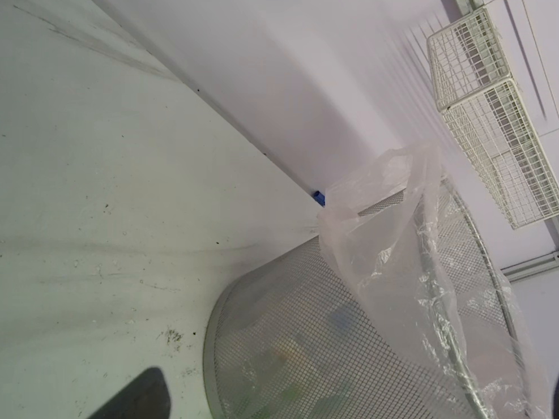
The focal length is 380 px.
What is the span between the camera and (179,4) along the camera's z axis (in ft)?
1.727

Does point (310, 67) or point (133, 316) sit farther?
point (310, 67)

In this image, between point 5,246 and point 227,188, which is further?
point 227,188

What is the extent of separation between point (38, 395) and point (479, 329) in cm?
43.8

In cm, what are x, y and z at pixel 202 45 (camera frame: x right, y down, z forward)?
(-10.4, -22.1, 56.6)

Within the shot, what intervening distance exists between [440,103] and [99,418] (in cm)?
40.1

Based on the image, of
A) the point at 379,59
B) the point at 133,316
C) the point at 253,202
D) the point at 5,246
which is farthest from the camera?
the point at 253,202

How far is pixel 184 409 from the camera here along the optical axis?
16.72 inches

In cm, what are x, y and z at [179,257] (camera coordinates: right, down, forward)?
(-10.5, 4.8, 47.4)

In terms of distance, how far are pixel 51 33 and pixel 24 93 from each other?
8.2cm

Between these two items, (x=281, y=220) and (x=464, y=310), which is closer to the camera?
(x=464, y=310)

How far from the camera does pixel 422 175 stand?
1.004 ft

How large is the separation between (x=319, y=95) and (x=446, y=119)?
250 millimetres

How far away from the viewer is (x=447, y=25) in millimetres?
451

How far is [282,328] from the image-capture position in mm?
389

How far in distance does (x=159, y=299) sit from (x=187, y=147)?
189 mm

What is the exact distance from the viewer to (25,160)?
1.290ft

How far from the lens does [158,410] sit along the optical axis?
0.103 metres

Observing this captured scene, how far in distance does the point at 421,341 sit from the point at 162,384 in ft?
0.699

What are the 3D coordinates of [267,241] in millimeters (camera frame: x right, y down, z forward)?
(-12, 42, 593)

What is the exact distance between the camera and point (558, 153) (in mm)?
607

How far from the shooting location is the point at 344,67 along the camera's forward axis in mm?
555

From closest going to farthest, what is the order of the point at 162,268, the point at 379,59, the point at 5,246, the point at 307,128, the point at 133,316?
the point at 5,246
the point at 133,316
the point at 162,268
the point at 379,59
the point at 307,128
